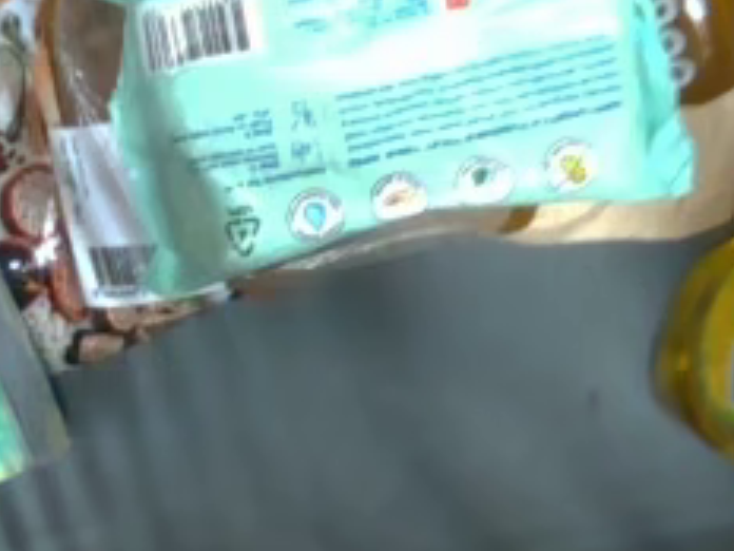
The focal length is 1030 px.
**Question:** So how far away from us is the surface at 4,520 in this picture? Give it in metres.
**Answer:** It's 0.288 m away.

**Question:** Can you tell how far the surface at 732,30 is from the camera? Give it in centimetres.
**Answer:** It's about 26.6 cm away.

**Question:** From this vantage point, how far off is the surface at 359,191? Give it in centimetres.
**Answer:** Around 23.7 cm.

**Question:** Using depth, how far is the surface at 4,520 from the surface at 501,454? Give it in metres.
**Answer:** 0.145 m or so.

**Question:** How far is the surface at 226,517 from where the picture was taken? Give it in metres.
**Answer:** I'd say 0.293 m.

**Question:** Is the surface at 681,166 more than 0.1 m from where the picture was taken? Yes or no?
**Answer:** yes

